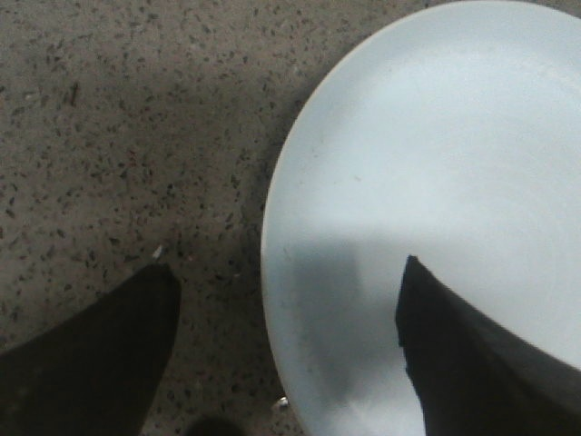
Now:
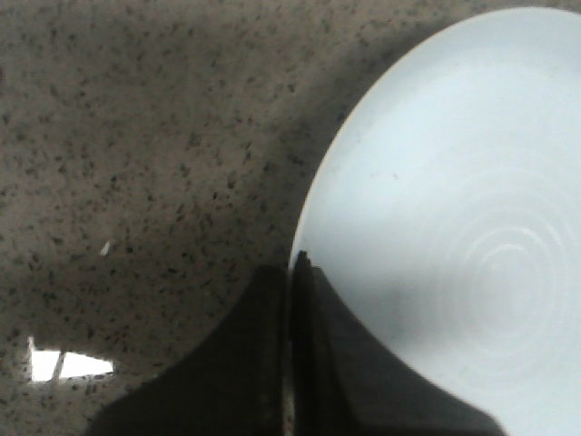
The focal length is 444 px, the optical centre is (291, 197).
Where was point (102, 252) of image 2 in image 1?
[154, 255]
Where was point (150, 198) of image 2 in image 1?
[202, 206]
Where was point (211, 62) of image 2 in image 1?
[266, 82]
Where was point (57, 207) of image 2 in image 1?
[116, 209]
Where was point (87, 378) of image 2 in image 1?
hidden
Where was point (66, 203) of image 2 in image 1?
[125, 206]
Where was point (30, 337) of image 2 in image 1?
hidden
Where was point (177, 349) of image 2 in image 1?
[219, 357]
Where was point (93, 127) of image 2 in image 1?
[155, 137]
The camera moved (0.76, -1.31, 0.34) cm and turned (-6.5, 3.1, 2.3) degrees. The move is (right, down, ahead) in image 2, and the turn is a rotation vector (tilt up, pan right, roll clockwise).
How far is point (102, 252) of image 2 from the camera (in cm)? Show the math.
In image 1: (154, 255)
Lens distortion: small
With the camera's turn undone = (154, 255) rotated by (6.5, -3.1, -2.3) degrees = (130, 211)
Disparity in y = 211 - 252 = -41 px
Pixels from centre = 211 - 197 = 14 px
Depth = (focal length * move down - pixels from centre * move ahead) / disparity = (444 * (-1.31) - 14 * 0.34) / (-41) = (-581.64 - 4.76) / (-41) = -586.4 / (-41) = 14.3 cm
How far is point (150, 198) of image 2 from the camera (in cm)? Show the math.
In image 1: (202, 206)
Lens distortion: small
With the camera's turn undone = (202, 206) rotated by (6.5, -3.1, -2.3) degrees = (176, 159)
Disparity in y = 159 - 198 = -39 px
Pixels from centre = 159 - 197 = -38 px
Depth = (focal length * move down - pixels from centre * move ahead) / disparity = (444 * (-1.31) - (-38) * 0.34) / (-39) = (-581.64 - (-12.92)) / (-39) = -568.72 / (-39) = 14.6 cm
